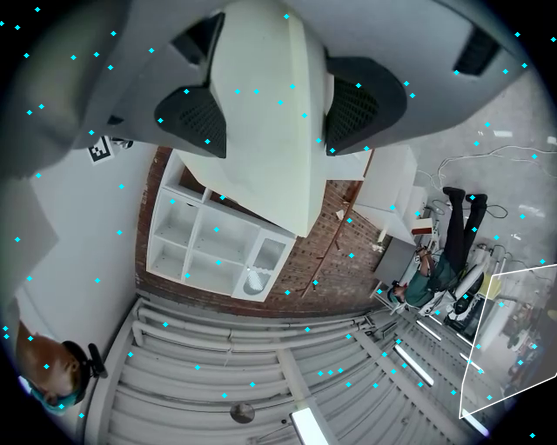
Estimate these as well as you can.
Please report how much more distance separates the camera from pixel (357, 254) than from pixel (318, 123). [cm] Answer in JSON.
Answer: {"result_cm": 174.9}
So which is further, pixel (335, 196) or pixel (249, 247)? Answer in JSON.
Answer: {"result": "pixel (335, 196)"}
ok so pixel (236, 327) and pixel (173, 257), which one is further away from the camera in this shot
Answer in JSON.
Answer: {"result": "pixel (236, 327)"}
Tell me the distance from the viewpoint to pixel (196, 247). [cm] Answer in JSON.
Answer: {"result_cm": 83.6}
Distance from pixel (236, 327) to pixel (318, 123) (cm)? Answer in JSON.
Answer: {"result_cm": 184.5}
